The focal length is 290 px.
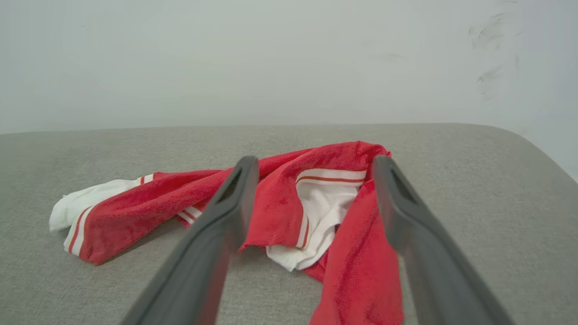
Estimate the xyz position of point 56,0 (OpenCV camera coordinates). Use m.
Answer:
(-0.483, -0.337, 0.597)

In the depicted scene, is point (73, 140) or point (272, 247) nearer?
point (272, 247)

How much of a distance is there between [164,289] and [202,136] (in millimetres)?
437

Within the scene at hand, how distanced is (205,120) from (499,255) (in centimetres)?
64.3

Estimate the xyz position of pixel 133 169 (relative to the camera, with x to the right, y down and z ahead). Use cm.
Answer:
(-21.0, 0.8, 40.7)

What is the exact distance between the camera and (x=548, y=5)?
483 mm

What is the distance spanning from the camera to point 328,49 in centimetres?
58.7

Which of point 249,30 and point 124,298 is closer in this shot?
point 124,298

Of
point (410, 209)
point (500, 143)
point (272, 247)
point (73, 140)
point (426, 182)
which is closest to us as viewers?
point (410, 209)

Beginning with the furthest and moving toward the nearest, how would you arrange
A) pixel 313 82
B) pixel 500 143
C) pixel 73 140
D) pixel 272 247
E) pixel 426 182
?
1. pixel 313 82
2. pixel 73 140
3. pixel 500 143
4. pixel 426 182
5. pixel 272 247

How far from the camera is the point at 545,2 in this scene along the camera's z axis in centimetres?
48.2

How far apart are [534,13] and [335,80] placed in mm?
409

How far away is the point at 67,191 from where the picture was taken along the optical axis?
1.243 ft

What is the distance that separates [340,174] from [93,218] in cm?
23.2

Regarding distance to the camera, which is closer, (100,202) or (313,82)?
(100,202)

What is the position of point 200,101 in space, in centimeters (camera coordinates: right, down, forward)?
(-20.8, -14.7, 69.3)

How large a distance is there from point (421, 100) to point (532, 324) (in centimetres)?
51.1

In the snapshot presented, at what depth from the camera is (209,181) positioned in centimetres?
28.6

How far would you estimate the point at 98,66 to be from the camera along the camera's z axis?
674mm

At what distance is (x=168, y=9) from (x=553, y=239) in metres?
0.709

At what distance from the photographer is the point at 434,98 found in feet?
2.031

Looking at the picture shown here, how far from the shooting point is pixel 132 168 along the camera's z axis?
0.410 metres

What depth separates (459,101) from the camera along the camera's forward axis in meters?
0.615
